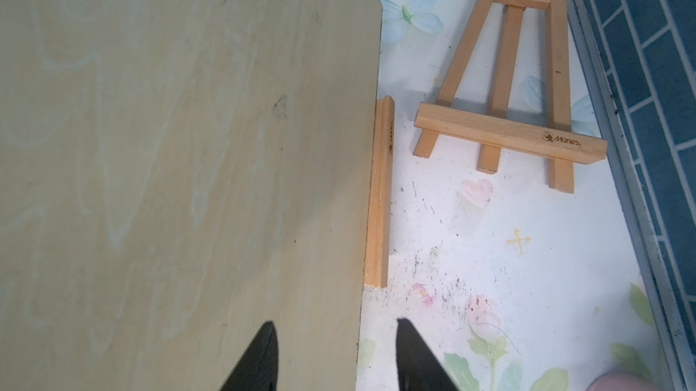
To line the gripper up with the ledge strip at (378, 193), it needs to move 0.050 meters to the right.
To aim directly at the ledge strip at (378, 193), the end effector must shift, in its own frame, down.
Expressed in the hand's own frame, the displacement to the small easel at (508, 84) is 0.224 meters to the right, 0.019 meters up and 0.309 meters forward.
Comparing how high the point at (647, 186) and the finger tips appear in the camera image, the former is higher.
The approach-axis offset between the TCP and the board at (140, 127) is 0.042 meters.
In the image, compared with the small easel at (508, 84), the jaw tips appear lower.
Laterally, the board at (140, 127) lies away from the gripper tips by 0.074 meters to the left.
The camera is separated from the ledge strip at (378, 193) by 0.304 meters.
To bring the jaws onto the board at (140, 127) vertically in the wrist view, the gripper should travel 0.053 meters up.
